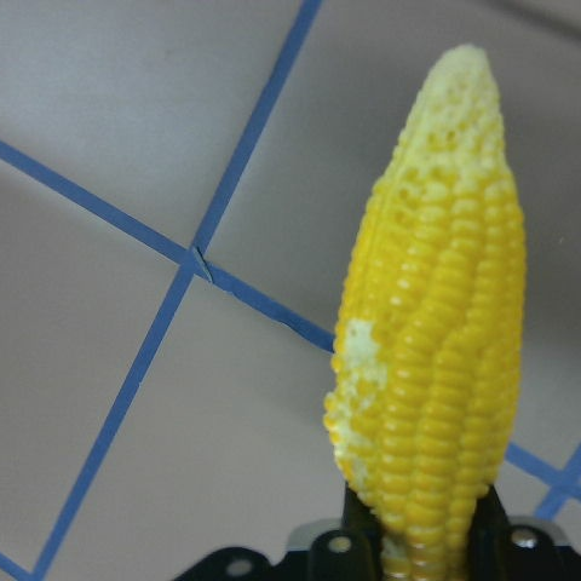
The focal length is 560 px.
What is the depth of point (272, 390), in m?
0.321
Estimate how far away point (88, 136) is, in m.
0.329
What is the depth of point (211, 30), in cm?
31.0
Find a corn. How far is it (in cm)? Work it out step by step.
Position in the image: (420, 408)
Endpoints: (342, 299), (521, 325)
Span in the image = sqrt((521 - 342)^2 + (325 - 299)^2) = 181 px
Actual span: about 4.2 cm
Depth = focal length * actual span / span in the image = 560 * 4.2 / 181 = 13.0 cm
